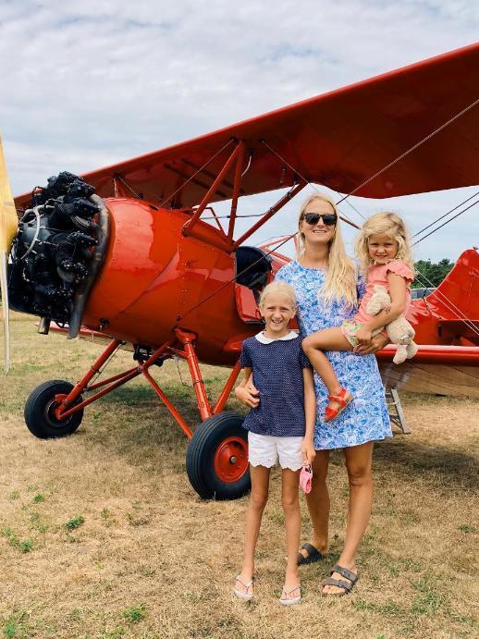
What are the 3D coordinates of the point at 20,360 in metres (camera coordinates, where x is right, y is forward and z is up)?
(-4.76, 12.09, -0.89)

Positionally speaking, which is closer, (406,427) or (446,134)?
(446,134)

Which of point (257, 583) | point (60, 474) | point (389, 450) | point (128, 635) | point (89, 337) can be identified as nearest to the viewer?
point (128, 635)

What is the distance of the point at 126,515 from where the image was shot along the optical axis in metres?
3.74

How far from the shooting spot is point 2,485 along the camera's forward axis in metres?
4.31

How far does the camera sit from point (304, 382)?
8.94 feet

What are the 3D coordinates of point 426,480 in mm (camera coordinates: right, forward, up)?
(1554, 4646, -1337)

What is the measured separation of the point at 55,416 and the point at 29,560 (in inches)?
111

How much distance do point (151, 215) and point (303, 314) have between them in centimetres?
239

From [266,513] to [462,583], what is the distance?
136 cm

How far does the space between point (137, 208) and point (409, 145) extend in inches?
96.6

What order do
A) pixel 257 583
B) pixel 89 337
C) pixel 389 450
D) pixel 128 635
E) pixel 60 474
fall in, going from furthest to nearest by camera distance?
1. pixel 89 337
2. pixel 389 450
3. pixel 60 474
4. pixel 257 583
5. pixel 128 635

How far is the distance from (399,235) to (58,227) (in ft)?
8.84

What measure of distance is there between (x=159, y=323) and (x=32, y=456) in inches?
68.8

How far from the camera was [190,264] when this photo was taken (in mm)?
4899

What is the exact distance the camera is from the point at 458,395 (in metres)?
4.88

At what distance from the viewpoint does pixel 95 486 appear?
4.30m

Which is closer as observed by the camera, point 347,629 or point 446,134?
point 347,629

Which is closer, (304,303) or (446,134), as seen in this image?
(304,303)

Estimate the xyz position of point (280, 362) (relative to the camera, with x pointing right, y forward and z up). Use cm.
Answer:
(20, 273, -21)

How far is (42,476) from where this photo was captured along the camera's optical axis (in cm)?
454

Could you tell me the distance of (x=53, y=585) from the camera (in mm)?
2778

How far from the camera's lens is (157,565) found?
3031 millimetres
